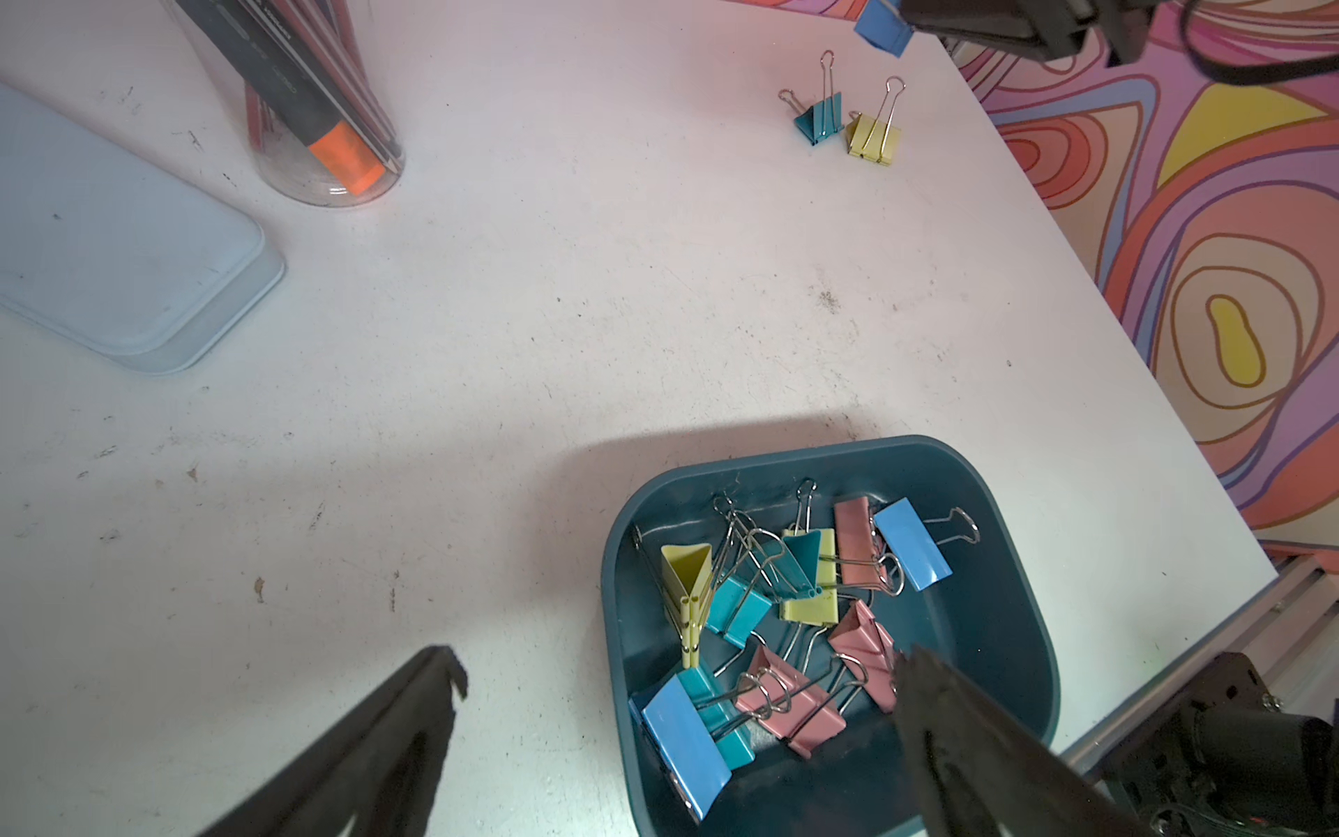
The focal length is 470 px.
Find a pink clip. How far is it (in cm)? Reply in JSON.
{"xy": [811, 722], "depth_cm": 25.1}
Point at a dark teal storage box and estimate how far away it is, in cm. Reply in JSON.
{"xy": [973, 617], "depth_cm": 29.8}
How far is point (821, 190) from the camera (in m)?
0.45
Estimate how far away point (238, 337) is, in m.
0.25
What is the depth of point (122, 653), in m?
0.20
